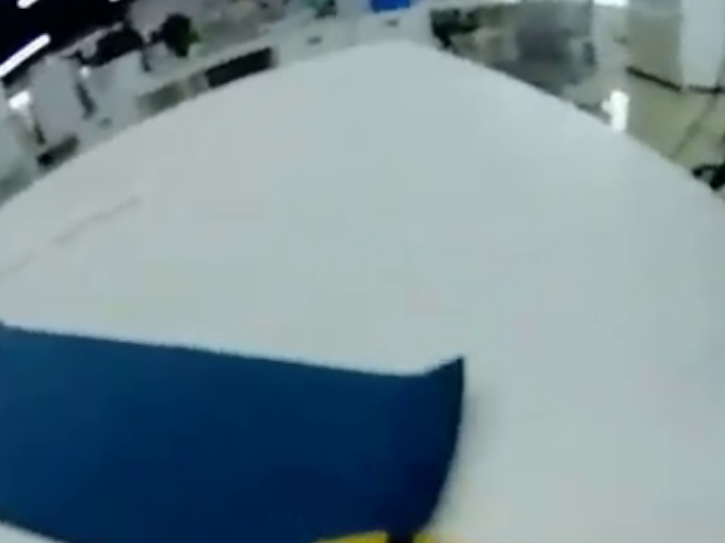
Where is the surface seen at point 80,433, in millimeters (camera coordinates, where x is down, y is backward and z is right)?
(76, -178, -145)

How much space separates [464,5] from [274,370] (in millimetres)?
2689

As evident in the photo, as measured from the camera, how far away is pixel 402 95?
0.491m

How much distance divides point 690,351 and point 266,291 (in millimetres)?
207

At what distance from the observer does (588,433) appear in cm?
12.6

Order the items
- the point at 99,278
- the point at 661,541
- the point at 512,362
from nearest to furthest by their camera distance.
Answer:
the point at 661,541 < the point at 512,362 < the point at 99,278

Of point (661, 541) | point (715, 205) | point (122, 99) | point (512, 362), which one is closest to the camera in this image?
point (661, 541)

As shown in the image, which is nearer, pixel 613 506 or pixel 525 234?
pixel 613 506

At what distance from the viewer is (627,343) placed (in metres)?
0.150

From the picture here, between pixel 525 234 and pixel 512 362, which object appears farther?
pixel 525 234

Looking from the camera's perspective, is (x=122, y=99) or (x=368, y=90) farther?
(x=122, y=99)

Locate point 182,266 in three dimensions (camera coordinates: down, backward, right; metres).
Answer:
(-0.006, -0.281, -0.122)

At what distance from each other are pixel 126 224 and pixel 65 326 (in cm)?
14.8

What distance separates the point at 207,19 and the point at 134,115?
4188 millimetres

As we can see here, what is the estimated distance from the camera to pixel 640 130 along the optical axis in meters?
2.226

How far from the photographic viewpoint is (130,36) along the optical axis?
3.531m

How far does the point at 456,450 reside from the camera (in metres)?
0.134

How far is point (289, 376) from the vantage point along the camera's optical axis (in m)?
0.178

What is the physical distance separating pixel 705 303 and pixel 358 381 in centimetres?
16.0

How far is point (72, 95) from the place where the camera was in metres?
1.940

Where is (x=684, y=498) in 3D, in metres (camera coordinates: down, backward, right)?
(0.068, -0.096, 0.101)

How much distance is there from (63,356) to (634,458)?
0.312 metres

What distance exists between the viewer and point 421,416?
0.147 metres
